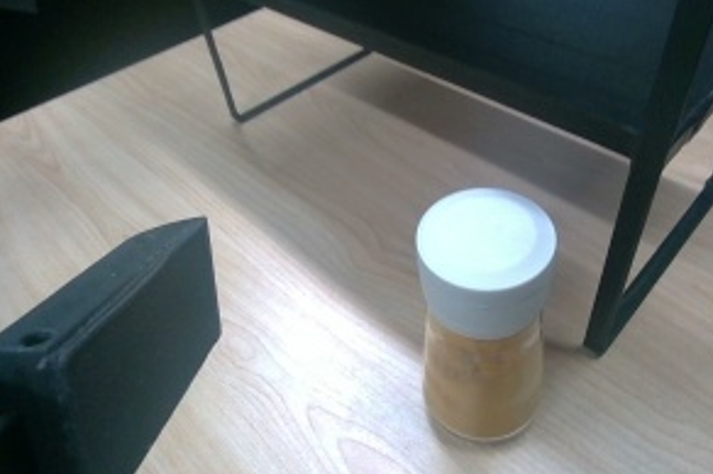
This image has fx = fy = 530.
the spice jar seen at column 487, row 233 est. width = 2.0 in
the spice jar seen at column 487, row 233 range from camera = 9.4 in
